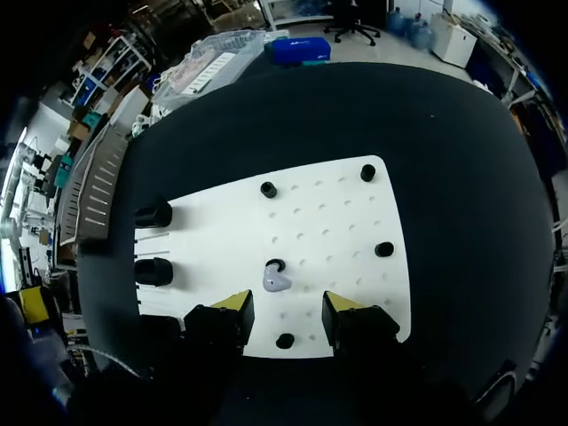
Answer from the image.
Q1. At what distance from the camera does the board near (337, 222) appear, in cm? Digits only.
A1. 13.7

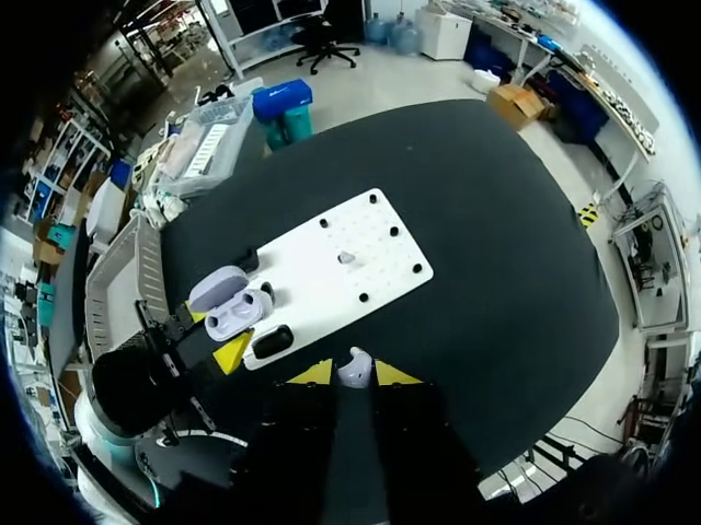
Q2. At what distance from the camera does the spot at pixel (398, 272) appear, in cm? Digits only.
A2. 30.3

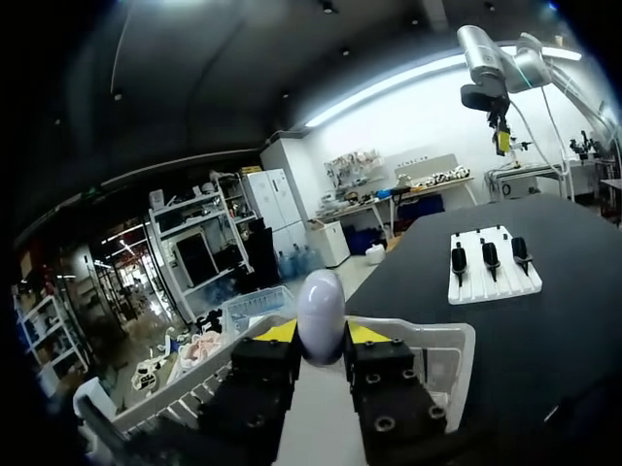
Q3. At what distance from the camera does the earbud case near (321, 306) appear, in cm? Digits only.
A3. 9.0

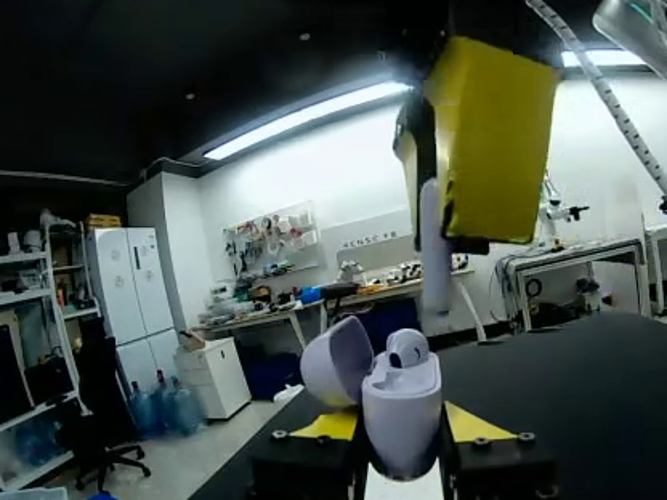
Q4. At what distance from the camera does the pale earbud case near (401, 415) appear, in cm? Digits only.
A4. 8.0

